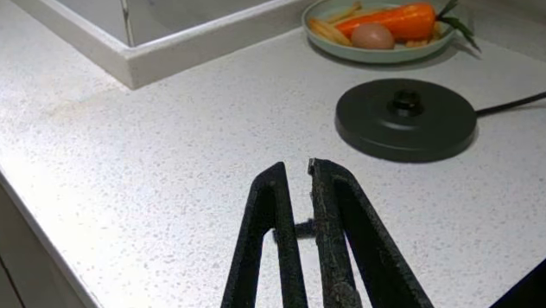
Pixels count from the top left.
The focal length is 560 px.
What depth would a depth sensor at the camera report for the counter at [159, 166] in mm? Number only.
540
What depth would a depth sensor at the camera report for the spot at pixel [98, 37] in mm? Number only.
693
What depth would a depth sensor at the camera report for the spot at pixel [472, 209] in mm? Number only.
474
